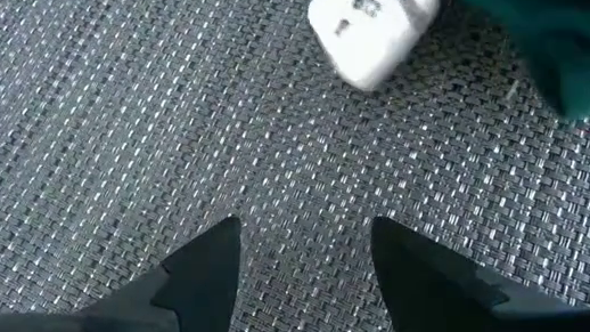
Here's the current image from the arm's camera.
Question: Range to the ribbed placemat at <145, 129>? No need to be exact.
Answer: 6 inches.

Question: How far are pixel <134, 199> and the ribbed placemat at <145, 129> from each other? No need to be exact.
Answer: 1 inch.

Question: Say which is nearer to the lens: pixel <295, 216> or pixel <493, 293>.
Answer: Pixel <493, 293>.

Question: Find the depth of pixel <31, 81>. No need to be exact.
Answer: 6 inches.

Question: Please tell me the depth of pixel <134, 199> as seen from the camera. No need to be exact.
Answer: 5 inches.

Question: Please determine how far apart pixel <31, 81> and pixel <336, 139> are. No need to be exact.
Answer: 5 inches.

